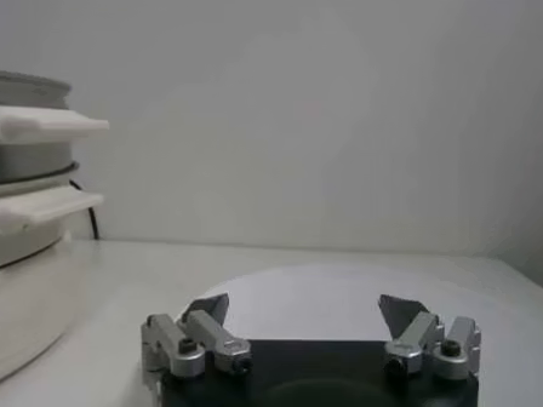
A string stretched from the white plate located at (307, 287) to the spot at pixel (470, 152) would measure 334 mm.
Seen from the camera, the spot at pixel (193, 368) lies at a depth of 141 mm.
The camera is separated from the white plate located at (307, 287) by 439 mm.
